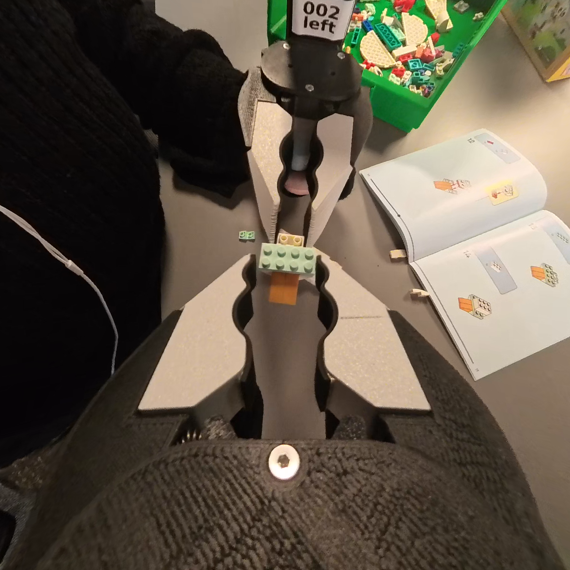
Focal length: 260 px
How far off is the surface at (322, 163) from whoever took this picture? 16.5 cm
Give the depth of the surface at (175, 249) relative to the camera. 28.1 cm
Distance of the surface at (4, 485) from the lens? 31.3 cm
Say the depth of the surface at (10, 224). 14.3 cm
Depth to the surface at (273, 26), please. 28.9 cm
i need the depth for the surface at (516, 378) 24.7 cm
